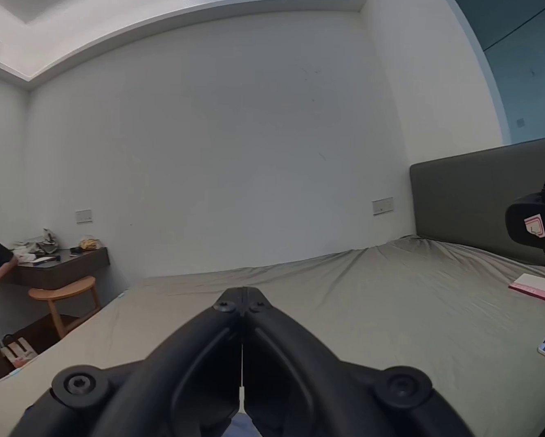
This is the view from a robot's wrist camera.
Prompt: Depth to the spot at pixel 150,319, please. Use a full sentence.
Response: In camera coordinates, the spot at pixel 150,319 has a depth of 0.88 metres.

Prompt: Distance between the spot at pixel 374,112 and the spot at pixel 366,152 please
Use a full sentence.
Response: The actual distance between the spot at pixel 374,112 and the spot at pixel 366,152 is close to 0.31 metres.

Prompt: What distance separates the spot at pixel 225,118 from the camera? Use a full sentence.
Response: From the viewpoint of this photo, the spot at pixel 225,118 is 1.39 metres away.

